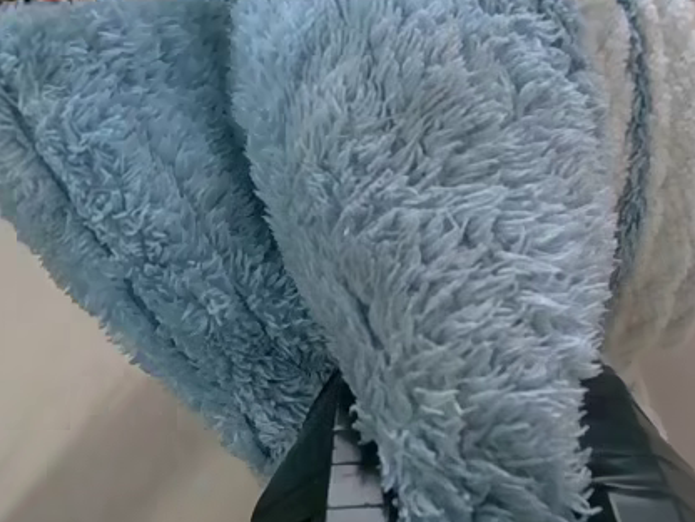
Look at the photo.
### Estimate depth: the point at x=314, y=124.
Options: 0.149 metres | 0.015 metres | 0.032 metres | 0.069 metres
0.069 metres

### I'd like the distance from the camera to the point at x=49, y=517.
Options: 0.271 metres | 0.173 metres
0.271 metres

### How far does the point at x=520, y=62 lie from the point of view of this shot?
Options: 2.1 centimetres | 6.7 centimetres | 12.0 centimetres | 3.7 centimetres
6.7 centimetres

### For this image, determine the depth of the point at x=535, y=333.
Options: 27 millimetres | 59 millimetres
59 millimetres

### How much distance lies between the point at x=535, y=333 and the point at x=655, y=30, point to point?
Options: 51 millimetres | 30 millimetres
51 millimetres

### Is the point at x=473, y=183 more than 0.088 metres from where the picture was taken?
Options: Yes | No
No

